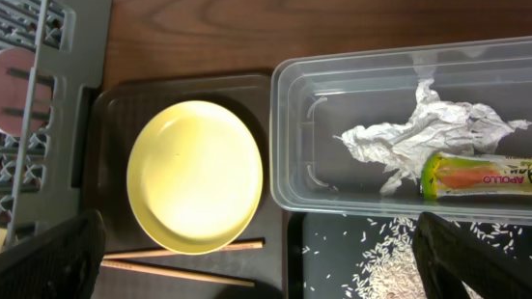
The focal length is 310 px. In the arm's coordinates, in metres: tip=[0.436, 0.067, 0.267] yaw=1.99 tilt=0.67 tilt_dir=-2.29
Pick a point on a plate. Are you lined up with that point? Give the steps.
Plate: at (194, 169)
Where the gripper would land, going straight down: (322, 200)
Error right in the image ~ -0.172 m
Error up in the image ~ 0.030 m
Image right, in the arm's axes = (cos(yaw), sin(yaw)) = (cos(1.99), sin(1.99)) = (-0.407, 0.913)
Image up, in the arm's axes = (-sin(yaw), cos(yaw)) = (-0.913, -0.407)
Move = error right * image right + error up * image up = -0.172 * (-0.407, 0.913) + 0.030 * (-0.913, -0.407) = (0.043, -0.169) m
Goal = tip + move = (0.436, 0.067) + (0.043, -0.169) = (0.479, -0.102) m
Distance to move = sqrt(0.043**2 + (-0.169)**2) = 0.174 m
Lined up (within 0.02 m)? 0.174 >= 0.02, so no
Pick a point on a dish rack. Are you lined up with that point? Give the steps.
Dish rack: at (18, 205)
Where the gripper would land, going straight down: (322, 200)
Error right in the image ~ -0.349 m
Error up in the image ~ -0.016 m
Image right, in the arm's axes = (cos(yaw), sin(yaw)) = (cos(1.99), sin(1.99)) = (-0.407, 0.913)
Image up, in the arm's axes = (-sin(yaw), cos(yaw)) = (-0.913, -0.407)
Move = error right * image right + error up * image up = -0.349 * (-0.407, 0.913) + (-0.016) * (-0.913, -0.407) = (0.157, -0.312) m
Goal = tip + move = (0.436, 0.067) + (0.157, -0.312) = (0.593, -0.245) m
Distance to move = sqrt(0.157**2 + (-0.312)**2) = 0.349 m
Lined up (within 0.02 m)? 0.349 >= 0.02, so no
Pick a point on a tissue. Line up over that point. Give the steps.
Tissue: at (456, 128)
Where the gripper would land, going straight down: (322, 200)
Error right in the image ~ 0.120 m
Error up in the image ~ 0.066 m
Image right, in the arm's axes = (cos(yaw), sin(yaw)) = (cos(1.99), sin(1.99)) = (-0.407, 0.913)
Image up, in the arm's axes = (-sin(yaw), cos(yaw)) = (-0.913, -0.407)
Move = error right * image right + error up * image up = 0.120 * (-0.407, 0.913) + 0.066 * (-0.913, -0.407) = (-0.109, 0.083) m
Goal = tip + move = (0.436, 0.067) + (-0.109, 0.083) = (0.327, 0.150) m
Distance to move = sqrt((-0.109)**2 + 0.083**2) = 0.137 m
Lined up to begin with (within 0.02 m)? 0.137 >= 0.02, so no
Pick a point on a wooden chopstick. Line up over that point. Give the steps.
Wooden chopstick: at (149, 269)
Where the gripper would land, going straight down: (322, 200)
Error right in the image ~ -0.233 m
Error up in the image ~ -0.100 m
Image right, in the arm's axes = (cos(yaw), sin(yaw)) = (cos(1.99), sin(1.99)) = (-0.407, 0.913)
Image up, in the arm's axes = (-sin(yaw), cos(yaw)) = (-0.913, -0.407)
Move = error right * image right + error up * image up = -0.233 * (-0.407, 0.913) + (-0.100) * (-0.913, -0.407) = (0.186, -0.172) m
Goal = tip + move = (0.436, 0.067) + (0.186, -0.172) = (0.622, -0.105) m
Distance to move = sqrt(0.186**2 + (-0.172)**2) = 0.253 m
Lined up to begin with (within 0.02 m)? 0.253 >= 0.02, so no
